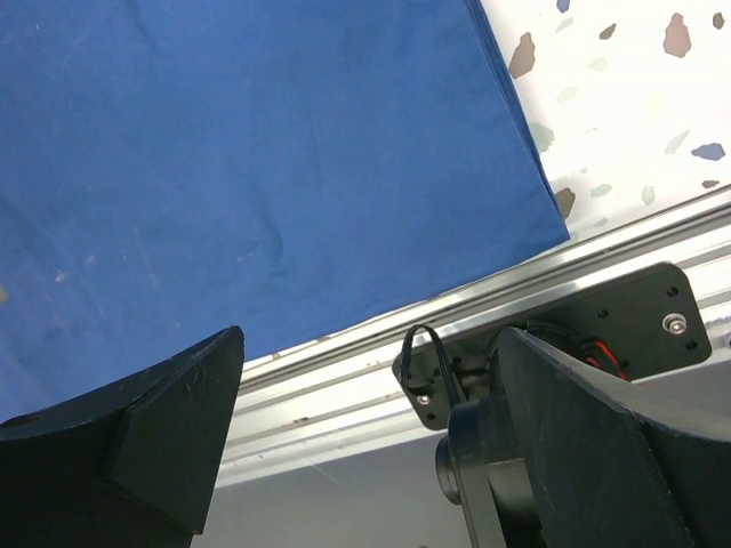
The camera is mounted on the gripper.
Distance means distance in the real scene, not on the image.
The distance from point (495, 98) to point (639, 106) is 8.0 cm.
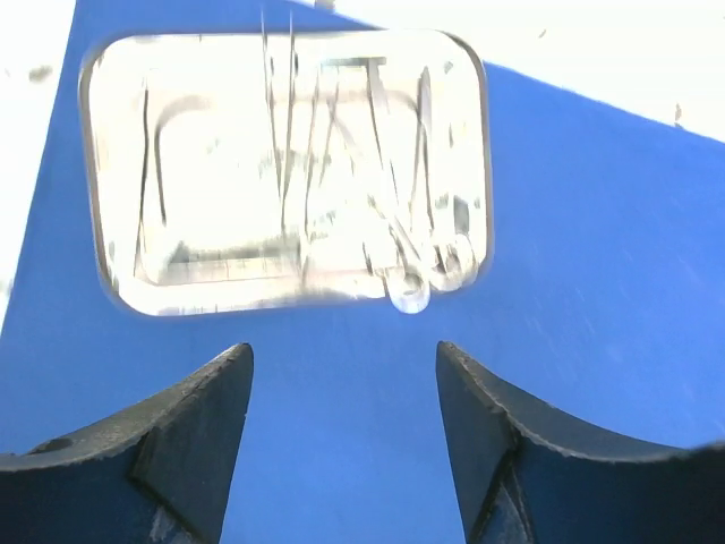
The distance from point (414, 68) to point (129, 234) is 21.0 cm.
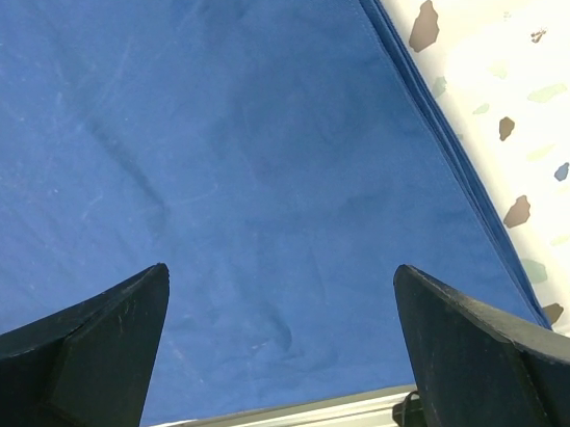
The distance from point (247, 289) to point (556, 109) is 22.4 cm.
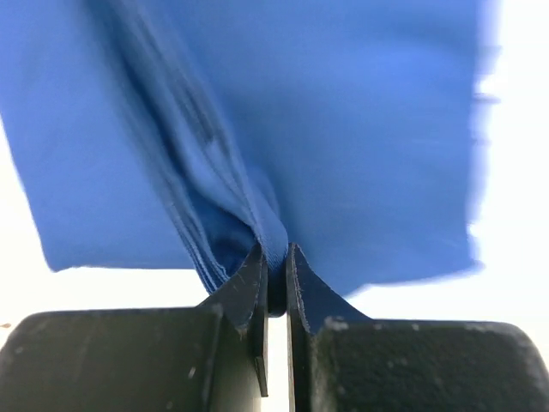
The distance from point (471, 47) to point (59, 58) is 24.9 cm.
